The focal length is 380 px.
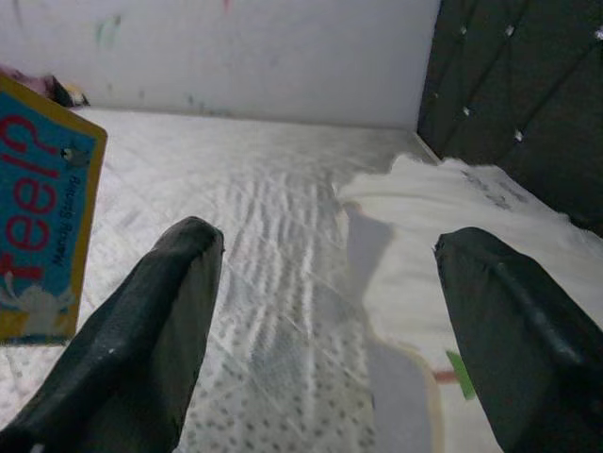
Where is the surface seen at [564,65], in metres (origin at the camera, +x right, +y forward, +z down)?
(0.418, 0.608, -0.248)

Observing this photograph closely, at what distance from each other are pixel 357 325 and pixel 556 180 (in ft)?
1.31

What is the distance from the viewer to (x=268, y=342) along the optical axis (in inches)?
18.77

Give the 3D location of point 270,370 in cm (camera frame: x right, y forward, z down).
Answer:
(-3.6, 44.0, 17.1)

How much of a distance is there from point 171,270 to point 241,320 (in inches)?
17.92

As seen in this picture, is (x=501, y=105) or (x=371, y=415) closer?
(x=371, y=415)

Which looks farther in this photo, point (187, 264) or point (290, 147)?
point (290, 147)

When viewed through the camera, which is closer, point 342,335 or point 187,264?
point 187,264

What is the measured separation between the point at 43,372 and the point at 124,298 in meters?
0.46

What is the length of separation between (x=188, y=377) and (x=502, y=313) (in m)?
0.06

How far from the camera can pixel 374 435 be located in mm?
380

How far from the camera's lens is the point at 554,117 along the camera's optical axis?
62.3 cm

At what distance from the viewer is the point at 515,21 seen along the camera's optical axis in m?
0.76

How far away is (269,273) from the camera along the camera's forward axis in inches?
23.75

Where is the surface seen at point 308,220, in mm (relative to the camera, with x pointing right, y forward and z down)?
(13, 767, -3)

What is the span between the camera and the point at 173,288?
2.65 inches

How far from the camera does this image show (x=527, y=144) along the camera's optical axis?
0.69m

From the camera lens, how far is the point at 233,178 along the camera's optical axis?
0.93m

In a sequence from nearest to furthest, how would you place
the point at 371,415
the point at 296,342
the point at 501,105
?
the point at 371,415, the point at 296,342, the point at 501,105

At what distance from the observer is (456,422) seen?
0.891 ft

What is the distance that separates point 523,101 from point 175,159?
2.674ft

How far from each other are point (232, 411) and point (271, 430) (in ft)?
0.15

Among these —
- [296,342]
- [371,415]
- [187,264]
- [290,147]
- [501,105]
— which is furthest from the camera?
[290,147]
